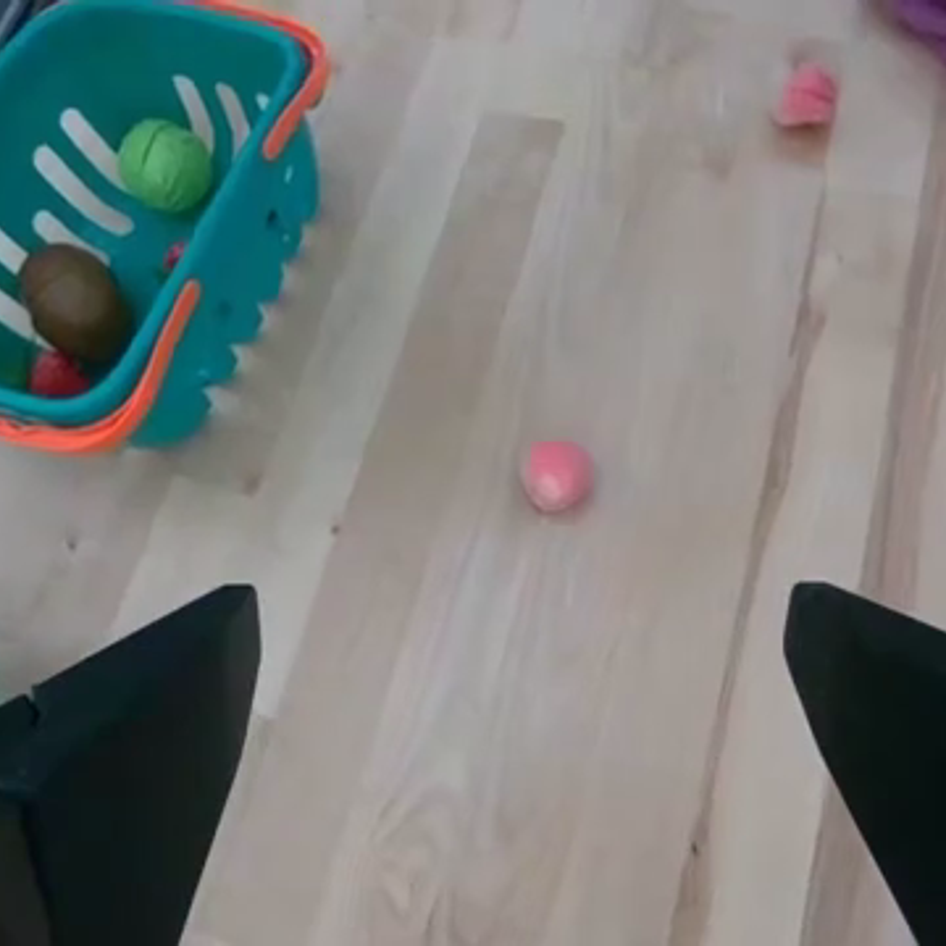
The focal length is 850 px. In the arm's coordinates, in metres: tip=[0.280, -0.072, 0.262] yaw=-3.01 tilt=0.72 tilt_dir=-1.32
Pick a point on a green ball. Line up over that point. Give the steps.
Green ball: pixel (164, 153)
Where the gripper would land: (547, 749)
Error right in the picture: about -0.193 m
Error up in the picture: about 0.304 m
Picture right, in the arm's axes = (cos(yaw), sin(yaw)) = (cos(-3.01), sin(-3.01)) = (-0.991, -0.131)
Picture up, in the arm's axes = (-sin(yaw), cos(yaw)) = (0.131, -0.991)
Move = error right * picture right + error up * picture up = -0.193 * (-0.991, -0.131) + 0.304 * (0.131, -0.991) = (0.231, -0.276) m
New position = tip + move = (0.280, -0.072) + (0.231, -0.276) = (0.511, -0.348) m
Length of the move = sqrt(0.231^2 + (-0.276)^2) = 0.360 m
Lined up to begin with (within 0.02 m)? 0.360 >= 0.02, so no
